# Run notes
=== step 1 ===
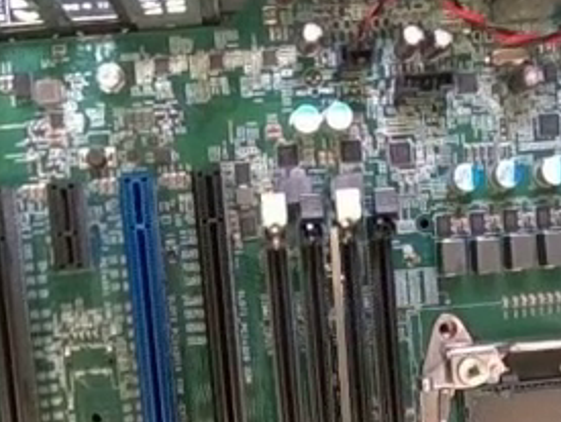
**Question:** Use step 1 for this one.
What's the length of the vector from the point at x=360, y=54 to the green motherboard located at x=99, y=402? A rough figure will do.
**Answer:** About 5 inches.

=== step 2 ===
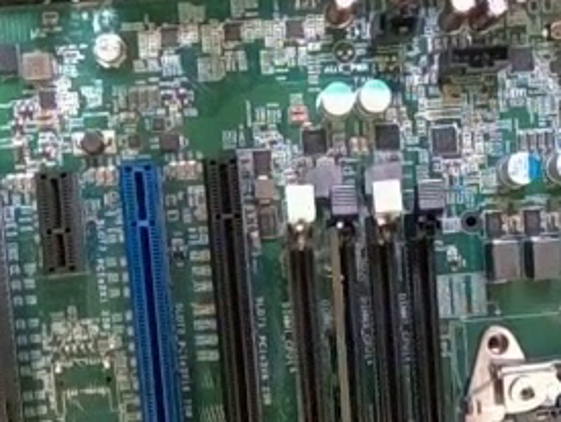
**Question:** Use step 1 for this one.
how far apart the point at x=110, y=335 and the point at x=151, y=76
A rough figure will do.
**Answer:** About 3 inches.

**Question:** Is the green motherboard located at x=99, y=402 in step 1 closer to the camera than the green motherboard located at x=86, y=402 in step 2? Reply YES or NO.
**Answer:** NO.

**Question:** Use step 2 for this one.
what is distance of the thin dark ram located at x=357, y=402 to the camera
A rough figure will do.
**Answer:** About 8 inches.

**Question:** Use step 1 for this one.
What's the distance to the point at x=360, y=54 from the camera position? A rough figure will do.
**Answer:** About 9 inches.

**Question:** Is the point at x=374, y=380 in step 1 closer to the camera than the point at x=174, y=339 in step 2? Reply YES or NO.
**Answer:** NO.

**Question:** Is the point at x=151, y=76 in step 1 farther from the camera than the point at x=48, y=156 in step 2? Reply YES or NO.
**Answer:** YES.

